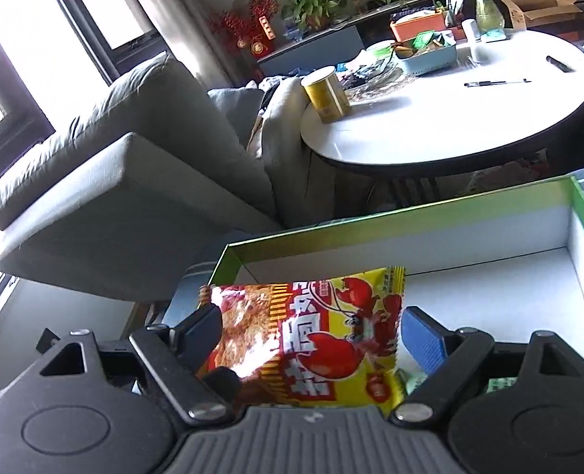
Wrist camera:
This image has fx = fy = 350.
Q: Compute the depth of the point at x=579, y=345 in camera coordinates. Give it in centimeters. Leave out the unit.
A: 14.9
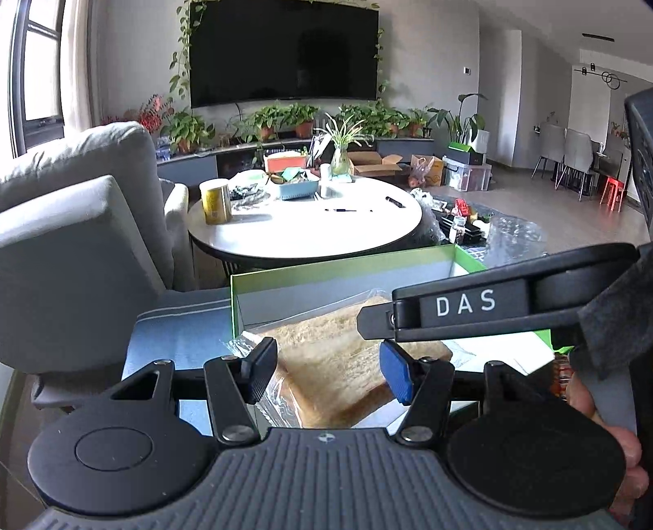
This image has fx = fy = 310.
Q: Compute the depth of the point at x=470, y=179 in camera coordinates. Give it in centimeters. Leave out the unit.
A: 238.7
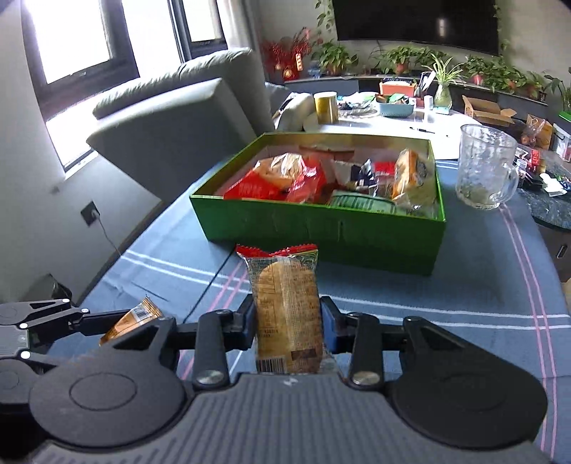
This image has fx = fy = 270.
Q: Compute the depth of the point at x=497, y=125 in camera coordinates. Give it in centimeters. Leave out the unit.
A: 142.6
